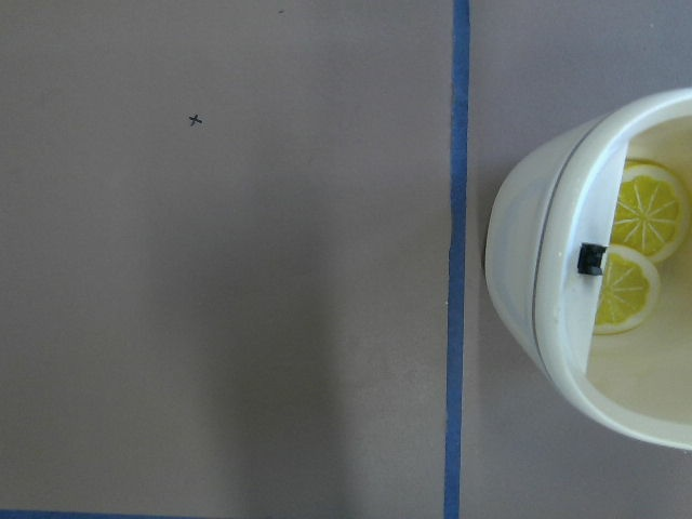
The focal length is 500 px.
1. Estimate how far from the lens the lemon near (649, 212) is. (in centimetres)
about 30.2 cm
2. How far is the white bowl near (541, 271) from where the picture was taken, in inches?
about 7.4 in
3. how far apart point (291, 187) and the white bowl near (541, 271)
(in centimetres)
about 17.9 cm
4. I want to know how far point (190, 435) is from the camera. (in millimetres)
about 345 mm
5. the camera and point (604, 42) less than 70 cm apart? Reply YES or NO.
YES
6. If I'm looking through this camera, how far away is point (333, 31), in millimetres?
about 309 mm
